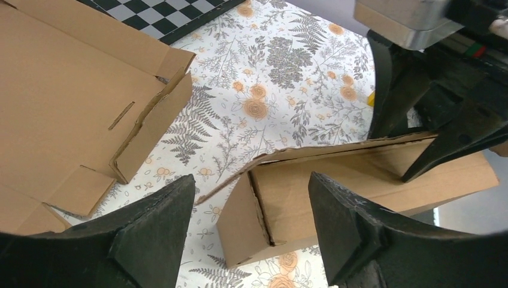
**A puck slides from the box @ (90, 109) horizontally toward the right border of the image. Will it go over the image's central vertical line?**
yes

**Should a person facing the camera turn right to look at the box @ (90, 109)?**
yes

